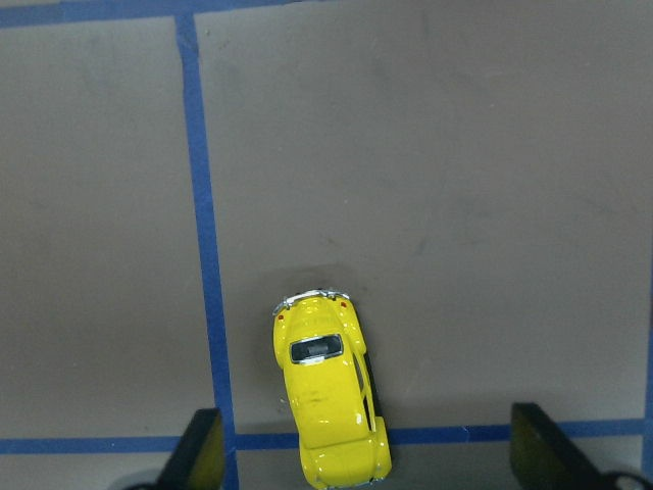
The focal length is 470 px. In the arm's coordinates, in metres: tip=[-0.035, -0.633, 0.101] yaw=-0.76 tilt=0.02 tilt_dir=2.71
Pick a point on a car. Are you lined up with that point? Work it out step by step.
Car: pixel (320, 349)
Where the gripper would land: (355, 343)
Offset right in the image ~ -0.017 m
Offset up in the image ~ -0.001 m
Image right, in the arm's axes = (cos(yaw), sin(yaw)) = (cos(-0.76), sin(-0.76)) = (0.725, -0.689)
Image up, in the arm's axes = (-sin(yaw), cos(yaw)) = (0.689, 0.725)
Move = offset right * image right + offset up * image up = -0.017 * (0.725, -0.689) + (-0.001) * (0.689, 0.725) = (-0.013, 0.011) m
Target = tip + move = (-0.035, -0.633) + (-0.013, 0.011) = (-0.048, -0.622) m
Distance to move = sqrt((-0.013)**2 + 0.011**2) = 0.017 m
Lined up (within 0.02 m)? 0.017 < 0.02, so yes
